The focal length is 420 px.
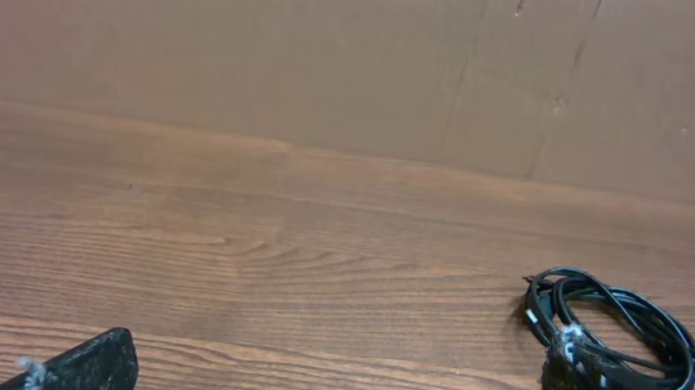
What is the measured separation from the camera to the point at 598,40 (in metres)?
0.56

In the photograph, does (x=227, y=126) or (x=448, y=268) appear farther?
(x=227, y=126)

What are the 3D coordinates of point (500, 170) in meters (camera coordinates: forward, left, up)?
(0.646, -0.236, 0.037)

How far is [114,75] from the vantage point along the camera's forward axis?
58.3cm

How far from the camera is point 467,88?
587 mm

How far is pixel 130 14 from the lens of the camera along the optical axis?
54.6cm

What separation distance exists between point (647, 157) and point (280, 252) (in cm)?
58.4

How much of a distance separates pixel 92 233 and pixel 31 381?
0.36 m

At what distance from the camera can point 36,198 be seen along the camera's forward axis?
404mm

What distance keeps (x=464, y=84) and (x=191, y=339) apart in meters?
0.47

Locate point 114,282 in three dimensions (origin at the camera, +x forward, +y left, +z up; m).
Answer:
(0.326, 0.184, -0.069)

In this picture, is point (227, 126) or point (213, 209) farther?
point (227, 126)

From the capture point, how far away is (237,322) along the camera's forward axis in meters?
0.31

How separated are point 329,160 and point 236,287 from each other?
28.0 cm

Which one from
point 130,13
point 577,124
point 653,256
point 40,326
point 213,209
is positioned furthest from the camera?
point 577,124

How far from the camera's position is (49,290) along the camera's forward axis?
308 mm

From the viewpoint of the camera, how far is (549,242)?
0.48 m

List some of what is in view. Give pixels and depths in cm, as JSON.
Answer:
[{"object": "coil", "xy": [609, 315], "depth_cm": 38.1}, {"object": "flat cardboard wall", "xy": [317, 63], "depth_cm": 57.3}]
